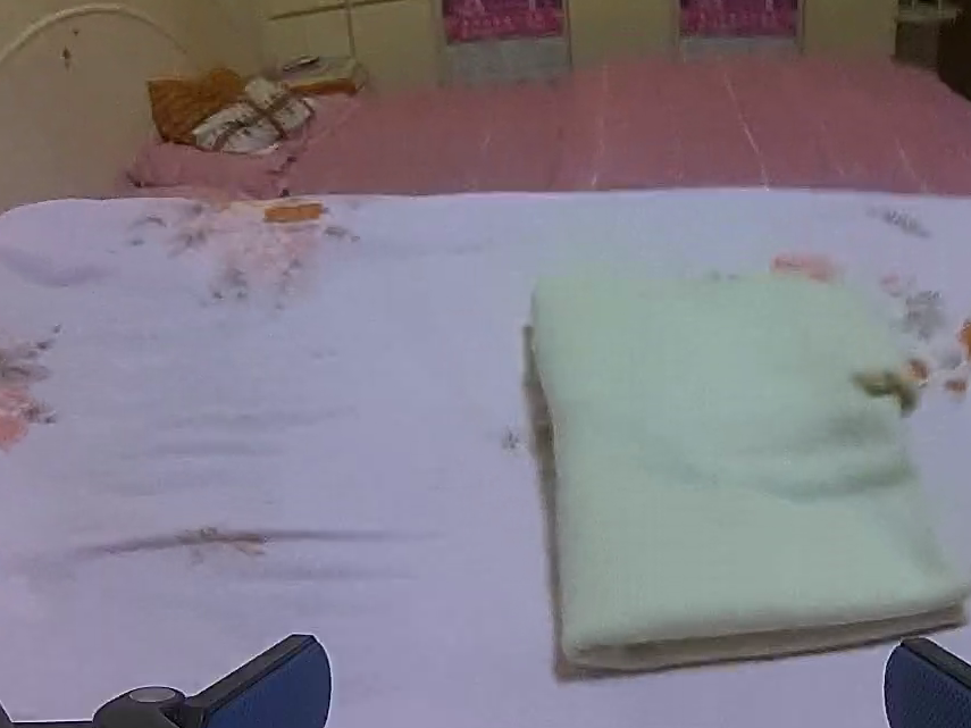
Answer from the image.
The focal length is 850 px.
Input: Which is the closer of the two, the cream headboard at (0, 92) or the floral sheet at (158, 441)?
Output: the floral sheet
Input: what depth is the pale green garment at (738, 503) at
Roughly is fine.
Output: about 39 centimetres
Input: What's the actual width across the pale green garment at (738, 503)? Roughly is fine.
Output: about 18 centimetres
